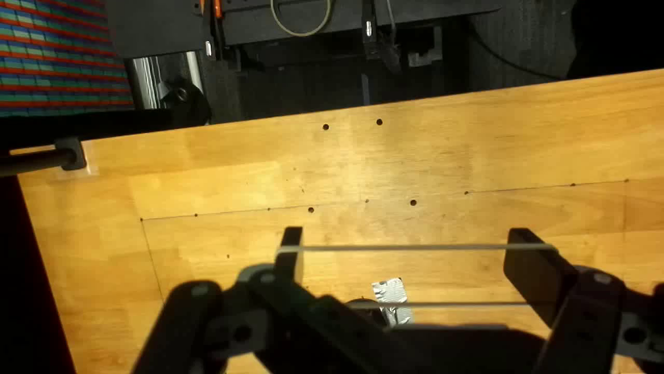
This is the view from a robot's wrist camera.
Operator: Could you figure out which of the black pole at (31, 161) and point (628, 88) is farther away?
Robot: The black pole at (31, 161) is further away.
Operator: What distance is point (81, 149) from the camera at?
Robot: It's roughly 63.6 centimeters from the lens.
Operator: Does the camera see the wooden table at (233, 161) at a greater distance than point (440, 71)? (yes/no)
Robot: No
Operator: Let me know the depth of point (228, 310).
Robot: 10.9 centimeters or so.
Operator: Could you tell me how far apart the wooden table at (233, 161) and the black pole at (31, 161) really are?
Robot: That's roughly 29.5 centimeters.
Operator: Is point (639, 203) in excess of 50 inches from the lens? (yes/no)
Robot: No
